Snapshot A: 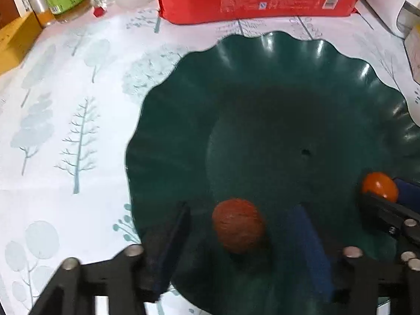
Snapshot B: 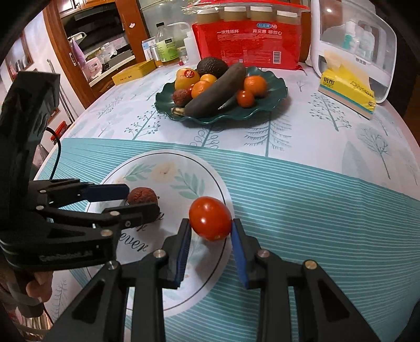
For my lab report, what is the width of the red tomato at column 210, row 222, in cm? 3.1 centimeters
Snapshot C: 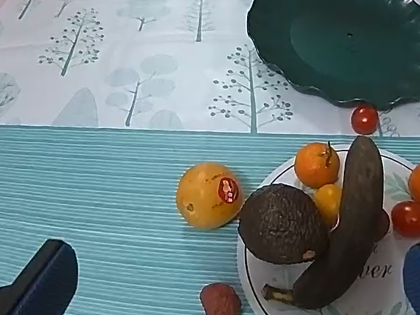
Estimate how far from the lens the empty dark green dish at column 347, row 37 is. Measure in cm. 46.9 centimeters
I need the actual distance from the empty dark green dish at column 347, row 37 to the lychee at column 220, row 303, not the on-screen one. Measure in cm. 34.0 centimeters
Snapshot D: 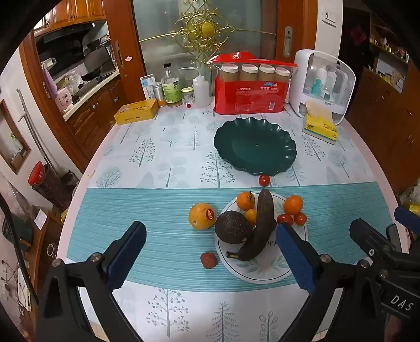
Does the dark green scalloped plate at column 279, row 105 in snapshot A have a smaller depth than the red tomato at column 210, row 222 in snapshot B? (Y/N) N
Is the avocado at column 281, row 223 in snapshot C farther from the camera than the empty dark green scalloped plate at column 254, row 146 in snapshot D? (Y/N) N
